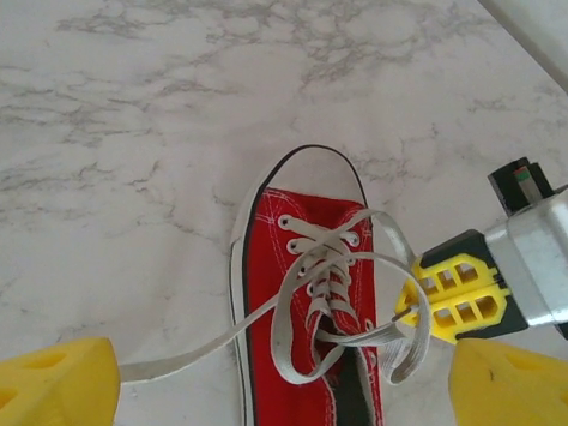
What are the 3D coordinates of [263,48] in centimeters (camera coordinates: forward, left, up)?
(42.2, 1.9, 14.8)

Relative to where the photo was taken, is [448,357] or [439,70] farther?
[439,70]

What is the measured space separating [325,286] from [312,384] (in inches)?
1.94

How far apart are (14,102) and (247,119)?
16.1 cm

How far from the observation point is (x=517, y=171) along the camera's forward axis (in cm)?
23.0

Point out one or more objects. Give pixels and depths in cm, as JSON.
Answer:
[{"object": "shoe", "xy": [306, 411], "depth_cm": 21.7}]

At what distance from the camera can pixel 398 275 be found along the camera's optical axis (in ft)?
1.12

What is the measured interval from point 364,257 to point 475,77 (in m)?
0.36

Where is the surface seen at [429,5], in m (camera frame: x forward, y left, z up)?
(0.589, -0.183, 0.260)

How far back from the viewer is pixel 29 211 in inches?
10.51

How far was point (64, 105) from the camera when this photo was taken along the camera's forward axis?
31.4cm

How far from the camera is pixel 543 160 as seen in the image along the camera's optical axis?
494 millimetres

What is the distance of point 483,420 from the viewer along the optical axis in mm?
82

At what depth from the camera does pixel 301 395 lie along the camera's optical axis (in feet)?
0.72

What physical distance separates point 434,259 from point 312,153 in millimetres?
115

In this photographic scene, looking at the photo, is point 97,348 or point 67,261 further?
point 67,261

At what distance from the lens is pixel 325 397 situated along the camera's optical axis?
0.22m

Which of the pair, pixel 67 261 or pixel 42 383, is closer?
pixel 42 383
